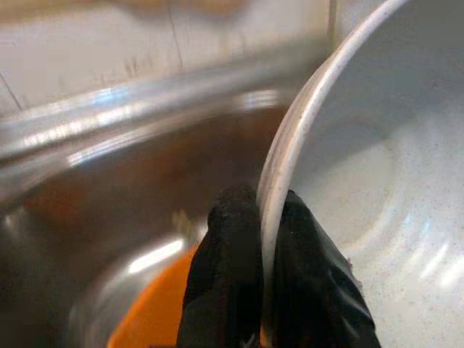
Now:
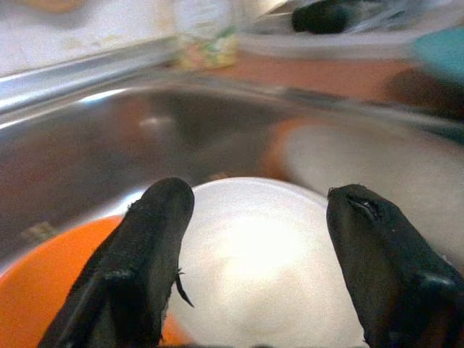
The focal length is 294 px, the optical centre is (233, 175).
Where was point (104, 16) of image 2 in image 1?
[258, 12]
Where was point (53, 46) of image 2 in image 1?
[207, 43]
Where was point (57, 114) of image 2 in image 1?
[205, 117]
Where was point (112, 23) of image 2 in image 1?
[264, 20]
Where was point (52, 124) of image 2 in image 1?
[199, 126]
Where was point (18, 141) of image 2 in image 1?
[170, 140]
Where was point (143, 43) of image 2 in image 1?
[290, 40]
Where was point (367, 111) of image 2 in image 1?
out of view
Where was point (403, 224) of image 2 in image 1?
on the gripper
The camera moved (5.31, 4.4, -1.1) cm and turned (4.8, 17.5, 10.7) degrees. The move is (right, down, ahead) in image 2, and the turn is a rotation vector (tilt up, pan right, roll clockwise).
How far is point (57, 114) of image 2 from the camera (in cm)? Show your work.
Match in image 1: (205, 117)
Lens distortion: small
Corrected for the turn = (205, 117) rotated by (-4.8, -17.5, -10.7) degrees = (101, 154)
Shift in x = 101 − 57 = 44 px
Pixels from centre = 101 − 233 = -132 px
Depth = (focal length × move right − pixels from centre × move ahead) / shift = (294 × 5.31 − (-132) × (-1.1)) / 44 = (1561.14 − 145.2) / 44 = 1415.94 / 44 = 32.2 cm
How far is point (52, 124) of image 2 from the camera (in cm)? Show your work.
Match in image 1: (199, 126)
Lens distortion: small
Corrected for the turn = (199, 126) rotated by (-4.8, -17.5, -10.7) degrees = (96, 164)
Shift in x = 96 − 52 = 44 px
Pixels from centre = 96 − 233 = -137 px
Depth = (focal length × move right − pixels from centre × move ahead) / shift = (294 × 5.31 − (-137) × (-1.1)) / 44 = (1561.14 − 150.7) / 44 = 1410.44 / 44 = 32.1 cm
